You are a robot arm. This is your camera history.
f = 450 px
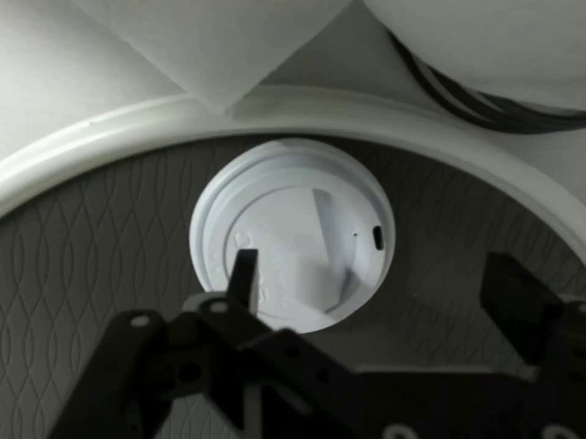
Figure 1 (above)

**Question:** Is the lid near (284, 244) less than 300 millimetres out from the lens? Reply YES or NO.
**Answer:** YES

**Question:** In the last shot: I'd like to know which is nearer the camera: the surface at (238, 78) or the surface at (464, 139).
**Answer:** the surface at (238, 78)

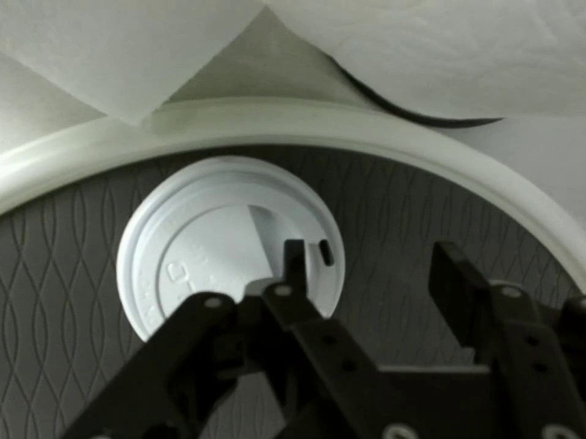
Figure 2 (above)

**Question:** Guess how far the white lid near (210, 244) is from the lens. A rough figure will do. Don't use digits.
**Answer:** one hundred sixty-two millimetres

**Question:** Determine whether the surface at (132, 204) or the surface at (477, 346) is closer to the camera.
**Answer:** the surface at (477, 346)

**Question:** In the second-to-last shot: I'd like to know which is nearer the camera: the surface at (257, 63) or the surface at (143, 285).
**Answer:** the surface at (257, 63)

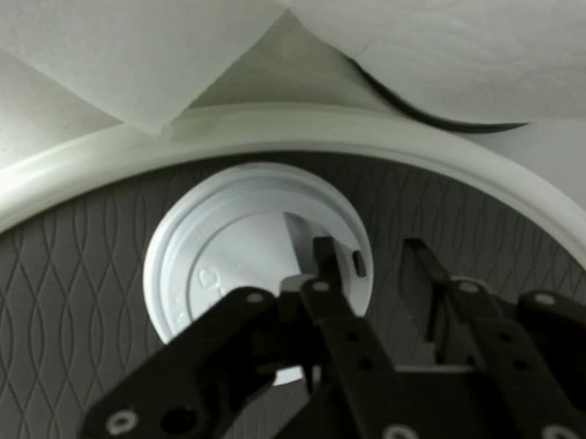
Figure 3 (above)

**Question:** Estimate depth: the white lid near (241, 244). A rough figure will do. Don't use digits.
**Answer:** one hundred fifty-nine millimetres

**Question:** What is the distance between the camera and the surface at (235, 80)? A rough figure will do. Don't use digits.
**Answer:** one hundred eighty millimetres

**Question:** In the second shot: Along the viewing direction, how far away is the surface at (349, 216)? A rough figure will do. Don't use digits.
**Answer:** one hundred ninety-two millimetres

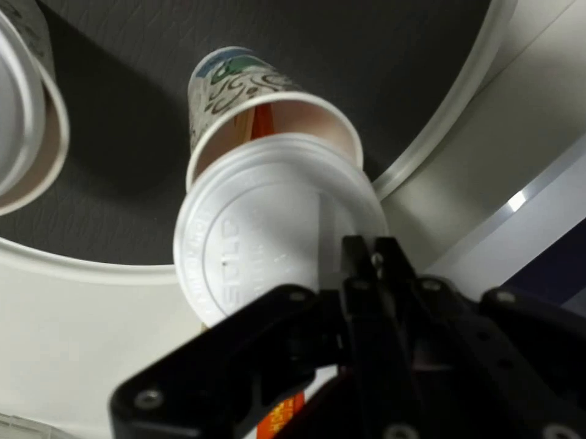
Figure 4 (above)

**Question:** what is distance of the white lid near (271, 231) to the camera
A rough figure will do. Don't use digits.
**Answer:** one hundred seventy-three millimetres

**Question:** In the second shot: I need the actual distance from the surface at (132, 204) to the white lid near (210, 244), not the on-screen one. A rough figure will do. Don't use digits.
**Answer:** thirty-five millimetres

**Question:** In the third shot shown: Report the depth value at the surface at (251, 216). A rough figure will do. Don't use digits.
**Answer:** one hundred fifty-nine millimetres

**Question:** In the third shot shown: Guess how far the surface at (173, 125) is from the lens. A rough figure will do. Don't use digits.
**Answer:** one hundred sixty-four millimetres

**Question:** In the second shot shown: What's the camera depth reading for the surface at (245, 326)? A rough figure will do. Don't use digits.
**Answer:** one hundred sixteen millimetres

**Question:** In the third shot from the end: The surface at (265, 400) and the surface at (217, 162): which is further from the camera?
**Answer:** the surface at (265, 400)

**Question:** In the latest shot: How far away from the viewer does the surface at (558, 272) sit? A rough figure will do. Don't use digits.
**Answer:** four hundred fifty-one millimetres

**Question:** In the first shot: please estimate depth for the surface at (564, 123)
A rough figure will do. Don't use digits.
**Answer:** two hundred twelve millimetres

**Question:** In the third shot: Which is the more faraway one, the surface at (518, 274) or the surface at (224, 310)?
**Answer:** the surface at (518, 274)

